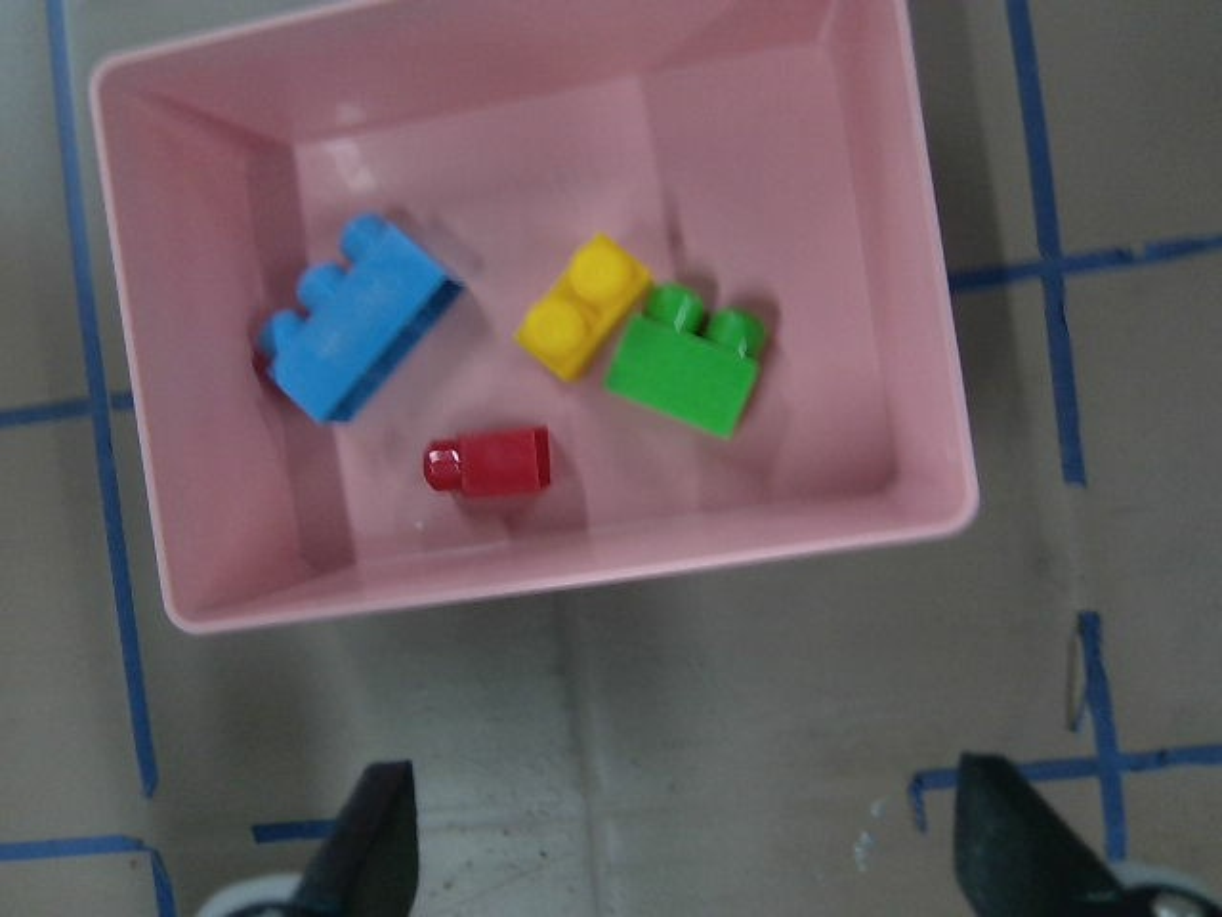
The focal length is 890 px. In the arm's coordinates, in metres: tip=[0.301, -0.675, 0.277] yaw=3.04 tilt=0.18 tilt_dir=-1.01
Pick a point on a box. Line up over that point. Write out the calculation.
Box: at (736, 138)
Where the gripper would land: (710, 600)
Offset right in the picture ≈ 0.019 m
Offset up in the picture ≈ 0.218 m
Picture right, in the arm's axes = (cos(yaw), sin(yaw)) = (cos(3.04), sin(3.04)) = (-0.995, 0.101)
Picture up, in the arm's axes = (-sin(yaw), cos(yaw)) = (-0.101, -0.995)
Move = offset right × picture right + offset up × picture up = 0.019 × (-0.995, 0.101) + 0.218 × (-0.101, -0.995) = (-0.041, -0.215) m
Target = tip + move = (0.301, -0.675) + (-0.041, -0.215) = (0.260, -0.890) m
Length of the move = √((-0.041)² + (-0.215)²) = 0.219 m
Lined up before the move (within 0.02 m)? 0.219 ≥ 0.02, so no
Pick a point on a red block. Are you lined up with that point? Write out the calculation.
Red block: at (503, 463)
Where the gripper would land: (710, 600)
Offset right in the picture ≈ -0.093 m
Offset up in the picture ≈ 0.068 m
Picture right, in the arm's axes = (cos(yaw), sin(yaw)) = (cos(3.04), sin(3.04)) = (-0.995, 0.101)
Picture up, in the arm's axes = (-sin(yaw), cos(yaw)) = (-0.101, -0.995)
Move = offset right × picture right + offset up × picture up = -0.093 × (-0.995, 0.101) + 0.068 × (-0.101, -0.995) = (0.086, -0.077) m
Target = tip + move = (0.301, -0.675) + (0.086, -0.077) = (0.387, -0.752) m
Length of the move = √(0.086² + (-0.077)²) = 0.115 m
Lined up (within 0.02 m)? 0.115 ≥ 0.02, so no
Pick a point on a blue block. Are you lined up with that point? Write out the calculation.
Blue block: at (371, 310)
Where the gripper would land: (710, 600)
Offset right in the picture ≈ -0.150 m
Offset up in the picture ≈ 0.140 m
Picture right, in the arm's axes = (cos(yaw), sin(yaw)) = (cos(3.04), sin(3.04)) = (-0.995, 0.101)
Picture up, in the arm's axes = (-sin(yaw), cos(yaw)) = (-0.101, -0.995)
Move = offset right × picture right + offset up × picture up = -0.150 × (-0.995, 0.101) + 0.140 × (-0.101, -0.995) = (0.135, -0.154) m
Target = tip + move = (0.301, -0.675) + (0.135, -0.154) = (0.436, -0.829) m
Length of the move = √(0.135² + (-0.154)²) = 0.205 m
Lined up (within 0.02 m)? 0.205 ≥ 0.02, so no
